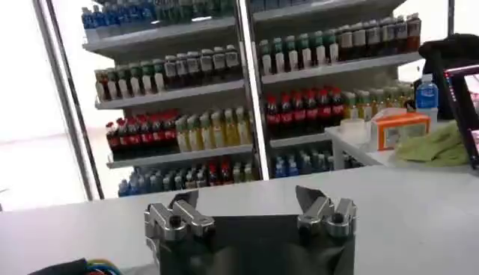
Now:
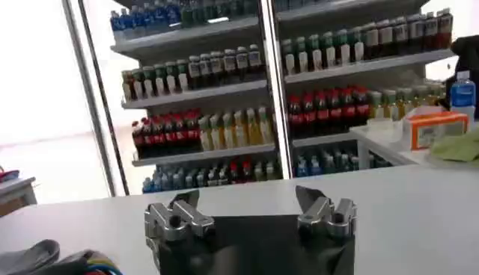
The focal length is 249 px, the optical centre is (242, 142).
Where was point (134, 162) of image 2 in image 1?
[109, 164]
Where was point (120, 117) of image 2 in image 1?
[93, 118]
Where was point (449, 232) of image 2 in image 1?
[400, 232]
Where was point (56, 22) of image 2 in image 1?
[24, 17]
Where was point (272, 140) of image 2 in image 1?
[249, 141]
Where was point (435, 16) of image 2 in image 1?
[405, 20]
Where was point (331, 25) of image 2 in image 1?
[307, 26]
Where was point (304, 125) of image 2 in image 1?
[281, 125]
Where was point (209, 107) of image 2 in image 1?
[186, 107]
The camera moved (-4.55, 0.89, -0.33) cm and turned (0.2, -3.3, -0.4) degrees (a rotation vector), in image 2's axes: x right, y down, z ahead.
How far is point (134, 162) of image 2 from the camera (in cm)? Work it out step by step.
In image 1: (109, 164)
Lens distortion: small
Corrected for the turn = (109, 164) rotated by (-0.2, 3.3, 0.4) degrees = (127, 163)
Disparity in x = 127 - 134 = -7 px, too small to triangulate
Depth ≈ 153.5 cm
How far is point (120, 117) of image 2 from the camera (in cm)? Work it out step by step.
In image 1: (93, 118)
Lens distortion: small
Corrected for the turn = (93, 118) rotated by (-0.2, 3.3, 0.4) degrees = (112, 119)
Disparity in x = 112 - 120 = -8 px, too small to triangulate
Depth ≈ 218.0 cm
